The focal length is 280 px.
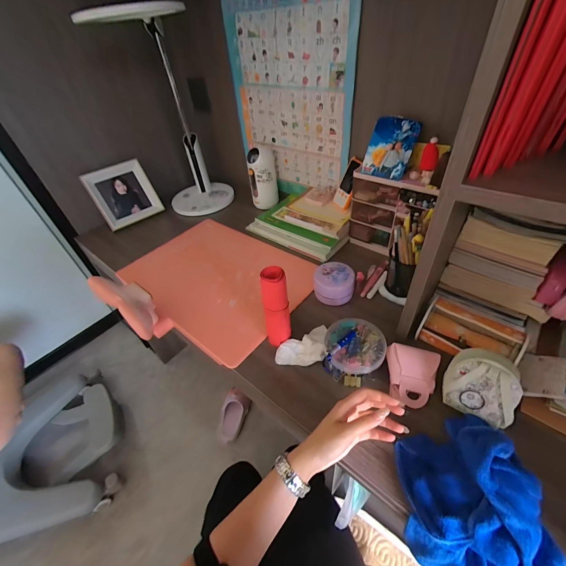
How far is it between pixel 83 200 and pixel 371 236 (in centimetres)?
87.4

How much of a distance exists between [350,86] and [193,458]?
4.417 feet

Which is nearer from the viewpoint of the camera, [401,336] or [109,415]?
[401,336]

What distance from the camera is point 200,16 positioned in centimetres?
74.0

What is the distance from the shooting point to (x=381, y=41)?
0.544 m

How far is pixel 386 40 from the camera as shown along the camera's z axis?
0.538 metres

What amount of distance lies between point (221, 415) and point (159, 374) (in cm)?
47.3

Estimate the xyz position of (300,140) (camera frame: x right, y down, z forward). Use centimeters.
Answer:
(4.8, -39.9, 78.5)

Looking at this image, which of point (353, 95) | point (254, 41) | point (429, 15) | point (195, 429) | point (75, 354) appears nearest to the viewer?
point (429, 15)

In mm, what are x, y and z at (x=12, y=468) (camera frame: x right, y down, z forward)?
(-1020, 698, 1057)

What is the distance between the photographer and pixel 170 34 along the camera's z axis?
0.836 m

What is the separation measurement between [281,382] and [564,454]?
39.5 cm

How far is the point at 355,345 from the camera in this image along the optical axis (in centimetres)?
44.9

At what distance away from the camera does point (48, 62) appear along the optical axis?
67.1cm

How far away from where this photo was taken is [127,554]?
98.4 cm

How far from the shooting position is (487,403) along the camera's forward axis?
37.6cm

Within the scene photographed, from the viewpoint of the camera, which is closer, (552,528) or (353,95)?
(552,528)

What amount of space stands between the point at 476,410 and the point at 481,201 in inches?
11.05

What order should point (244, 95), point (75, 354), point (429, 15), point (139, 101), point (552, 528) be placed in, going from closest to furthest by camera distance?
point (552, 528) → point (429, 15) → point (244, 95) → point (139, 101) → point (75, 354)

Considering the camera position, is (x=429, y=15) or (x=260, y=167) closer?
(x=429, y=15)

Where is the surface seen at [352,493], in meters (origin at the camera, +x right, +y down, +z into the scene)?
(0.120, 0.363, 0.485)

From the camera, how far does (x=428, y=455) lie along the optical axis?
0.373 meters

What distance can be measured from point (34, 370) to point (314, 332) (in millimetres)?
1669
